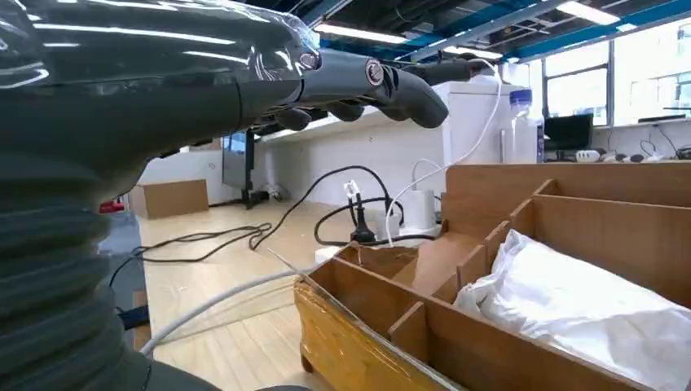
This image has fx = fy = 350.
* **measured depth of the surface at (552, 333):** 13.8 centimeters
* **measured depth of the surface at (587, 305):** 14.2 centimeters
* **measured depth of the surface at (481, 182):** 27.5 centimeters
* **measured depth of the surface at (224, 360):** 27.7 centimeters
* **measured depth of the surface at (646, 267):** 17.0 centimeters
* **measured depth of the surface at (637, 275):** 17.3 centimeters
